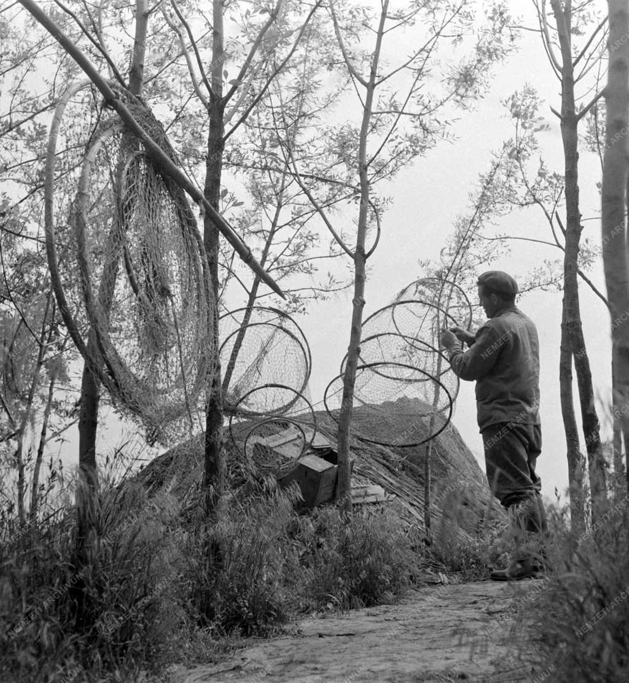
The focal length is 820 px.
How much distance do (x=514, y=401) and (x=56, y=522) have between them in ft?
12.5

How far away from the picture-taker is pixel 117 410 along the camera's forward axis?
6039mm

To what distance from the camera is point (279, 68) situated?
6.38 m

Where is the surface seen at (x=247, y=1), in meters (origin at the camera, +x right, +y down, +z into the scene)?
(-0.55, -2.80, 6.78)

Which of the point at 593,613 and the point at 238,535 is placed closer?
the point at 593,613

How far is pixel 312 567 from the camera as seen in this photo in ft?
21.5

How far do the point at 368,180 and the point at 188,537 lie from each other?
506cm

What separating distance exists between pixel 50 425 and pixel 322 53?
5.96 metres

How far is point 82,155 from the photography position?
4637 mm

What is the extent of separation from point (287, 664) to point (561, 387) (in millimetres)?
4549

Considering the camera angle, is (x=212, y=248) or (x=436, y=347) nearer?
(x=212, y=248)

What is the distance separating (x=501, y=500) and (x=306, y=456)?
10.4 ft

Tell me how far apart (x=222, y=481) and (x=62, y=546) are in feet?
7.24

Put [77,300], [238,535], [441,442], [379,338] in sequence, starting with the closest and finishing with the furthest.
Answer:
[77,300] → [238,535] → [379,338] → [441,442]

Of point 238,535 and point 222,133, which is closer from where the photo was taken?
point 238,535

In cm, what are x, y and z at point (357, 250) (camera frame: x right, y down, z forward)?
(44, -95, 855)

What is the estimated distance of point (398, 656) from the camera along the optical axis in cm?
400

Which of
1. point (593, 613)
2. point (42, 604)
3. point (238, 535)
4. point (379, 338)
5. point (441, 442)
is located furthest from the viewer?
point (441, 442)

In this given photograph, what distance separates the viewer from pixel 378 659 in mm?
3971

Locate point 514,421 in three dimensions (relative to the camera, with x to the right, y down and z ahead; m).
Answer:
(1.53, 0.61, 6.30)

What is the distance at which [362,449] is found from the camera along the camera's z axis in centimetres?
1063

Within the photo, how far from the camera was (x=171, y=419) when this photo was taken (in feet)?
16.5

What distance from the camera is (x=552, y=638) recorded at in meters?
2.76
